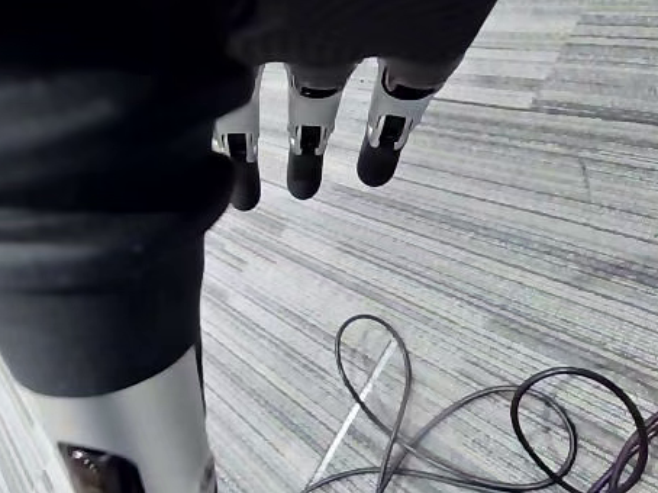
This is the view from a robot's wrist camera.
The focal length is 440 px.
> What's the as-the-crow-flies distance from pixel x=150, y=469 to pixel x=328, y=100 (mm)? Just the number.
124
> Give me the range from the camera to pixel x=525, y=6. In mm, please. Just the number.
603
> Tell which is farther away: pixel x=150, y=469 or pixel x=399, y=293.
pixel x=399, y=293
> How far does the camera sit from pixel x=400, y=208 (mm)? Just the number.
602
